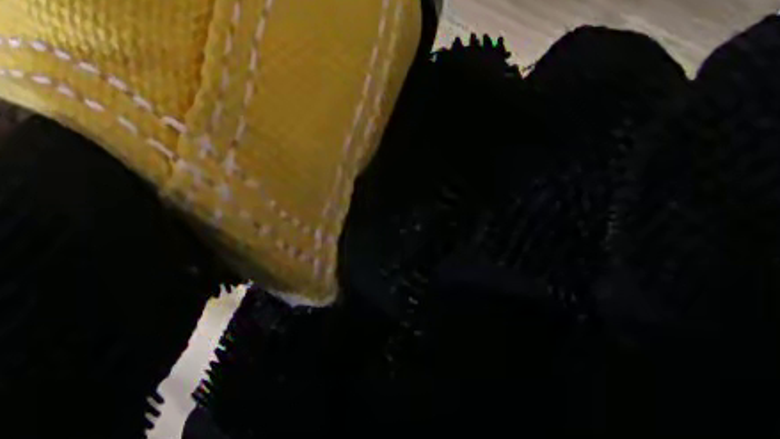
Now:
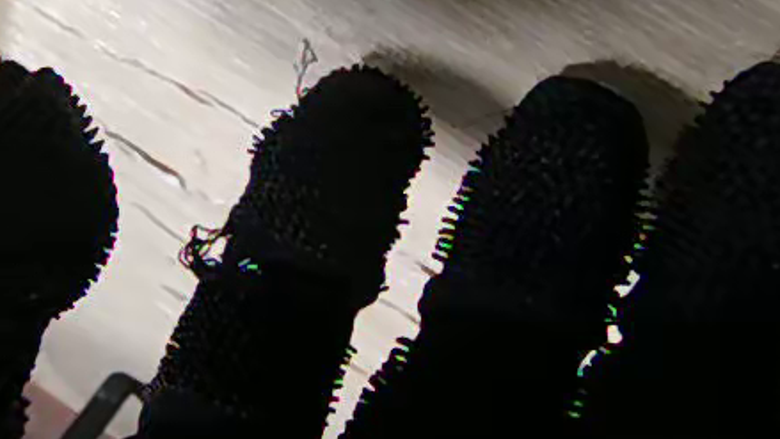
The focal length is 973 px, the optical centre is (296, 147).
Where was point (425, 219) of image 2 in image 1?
hidden
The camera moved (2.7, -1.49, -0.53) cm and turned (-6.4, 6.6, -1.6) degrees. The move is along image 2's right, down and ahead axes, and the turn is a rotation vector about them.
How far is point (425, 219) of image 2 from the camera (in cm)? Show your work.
In image 1: hidden, so can't triangulate
Depth ≈ 14.7 cm
